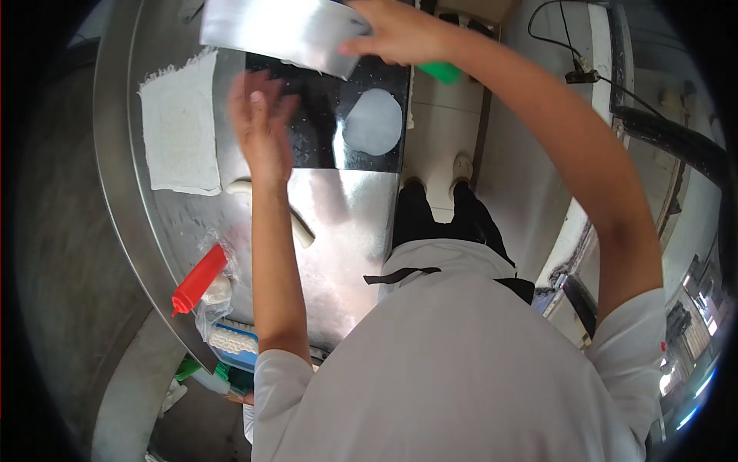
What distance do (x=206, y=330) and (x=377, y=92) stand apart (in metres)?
0.890

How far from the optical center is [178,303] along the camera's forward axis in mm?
394

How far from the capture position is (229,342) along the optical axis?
0.723m

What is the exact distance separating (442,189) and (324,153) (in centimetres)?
100.1

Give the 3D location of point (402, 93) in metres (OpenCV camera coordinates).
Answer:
(0.045, -0.245, 0.349)

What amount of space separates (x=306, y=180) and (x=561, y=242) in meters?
0.671

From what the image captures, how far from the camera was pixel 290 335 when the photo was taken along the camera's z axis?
0.302m

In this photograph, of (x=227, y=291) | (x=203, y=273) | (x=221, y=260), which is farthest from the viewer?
(x=227, y=291)

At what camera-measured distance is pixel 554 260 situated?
1.769 ft

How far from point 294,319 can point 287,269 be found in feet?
0.252

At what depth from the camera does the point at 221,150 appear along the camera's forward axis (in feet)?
1.415

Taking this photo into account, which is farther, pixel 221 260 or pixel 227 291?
pixel 227 291

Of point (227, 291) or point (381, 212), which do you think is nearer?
point (381, 212)

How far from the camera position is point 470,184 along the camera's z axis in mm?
1189

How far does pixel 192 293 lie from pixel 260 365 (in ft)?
1.097

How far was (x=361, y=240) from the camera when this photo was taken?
535mm

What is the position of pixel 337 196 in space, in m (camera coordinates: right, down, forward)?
(-0.080, -0.083, 0.481)

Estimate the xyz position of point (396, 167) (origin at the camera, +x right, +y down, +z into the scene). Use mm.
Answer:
(38, -129, 423)

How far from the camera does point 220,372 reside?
1.219m

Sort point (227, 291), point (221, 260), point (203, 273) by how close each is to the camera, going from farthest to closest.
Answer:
point (227, 291) → point (221, 260) → point (203, 273)

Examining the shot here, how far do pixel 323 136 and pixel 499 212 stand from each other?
807mm

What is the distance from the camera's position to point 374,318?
0.946 ft
